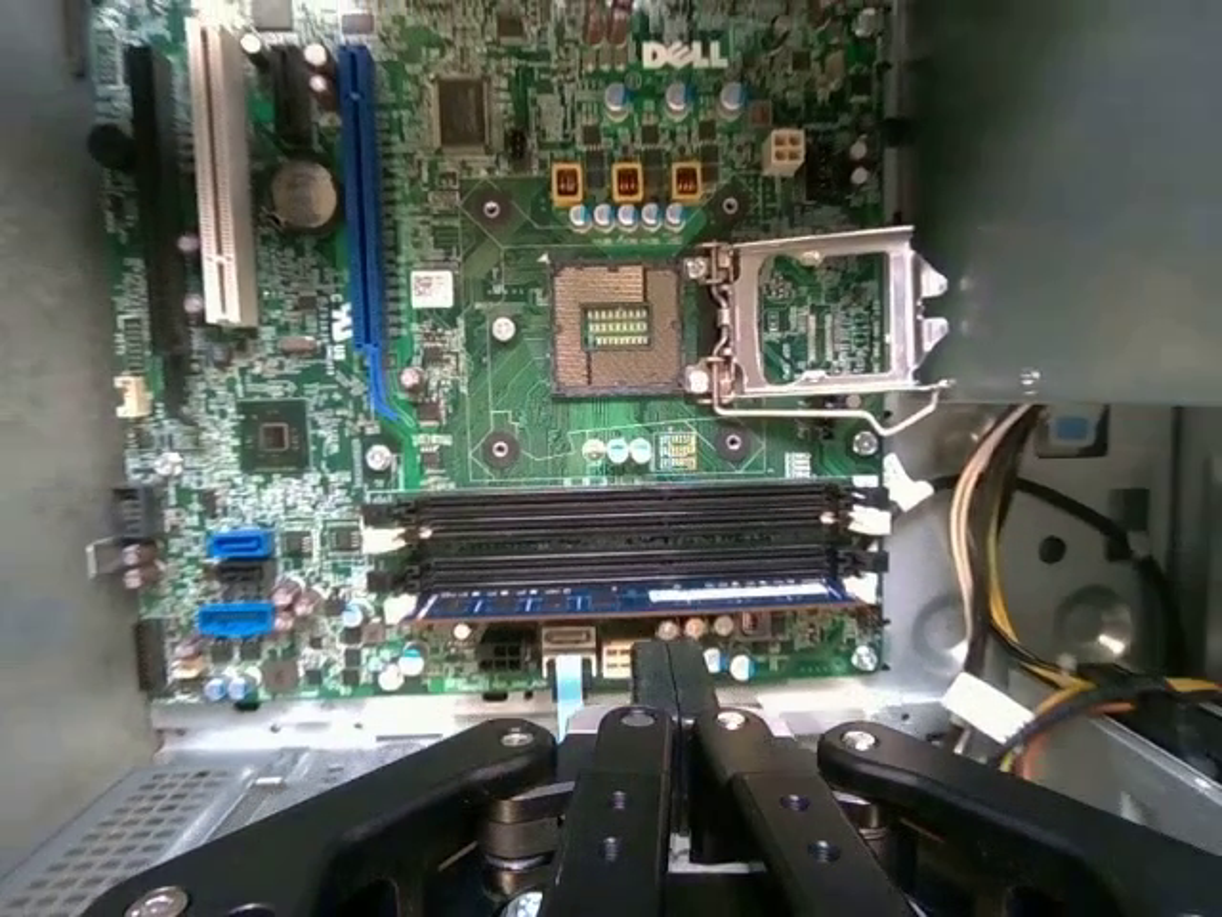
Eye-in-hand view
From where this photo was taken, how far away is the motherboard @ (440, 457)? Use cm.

24.2 cm

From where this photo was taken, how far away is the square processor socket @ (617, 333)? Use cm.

24.0 cm

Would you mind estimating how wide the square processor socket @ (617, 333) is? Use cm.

4.0 cm

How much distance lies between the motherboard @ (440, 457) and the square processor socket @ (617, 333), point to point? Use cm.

6.9 cm

